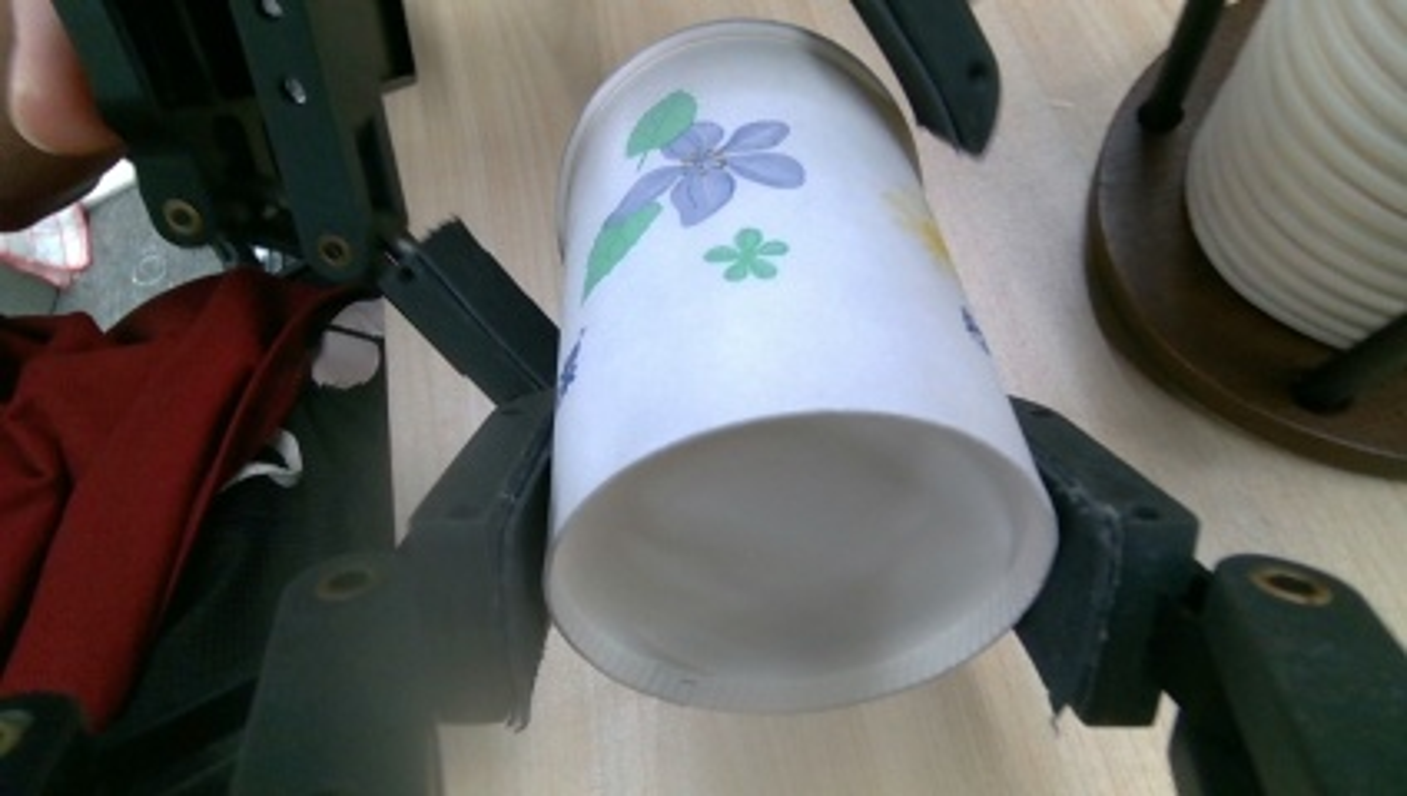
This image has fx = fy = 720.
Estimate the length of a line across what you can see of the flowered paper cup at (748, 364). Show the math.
Physical size ≈ 4.2 cm
Edges: (559, 358), (997, 374)
Size in the image = √((997 − 559)² + (374 − 358)²) = 438 px
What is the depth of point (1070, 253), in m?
0.159
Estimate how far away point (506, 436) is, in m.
0.077
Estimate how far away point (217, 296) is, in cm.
30.0
